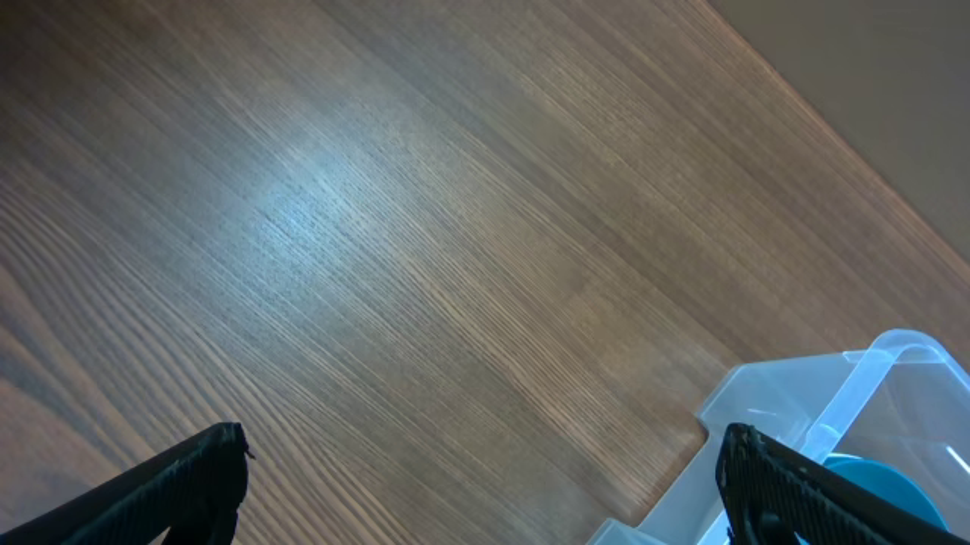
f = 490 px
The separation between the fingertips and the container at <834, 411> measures 25 cm.
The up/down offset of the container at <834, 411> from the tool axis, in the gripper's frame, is 11 cm down.
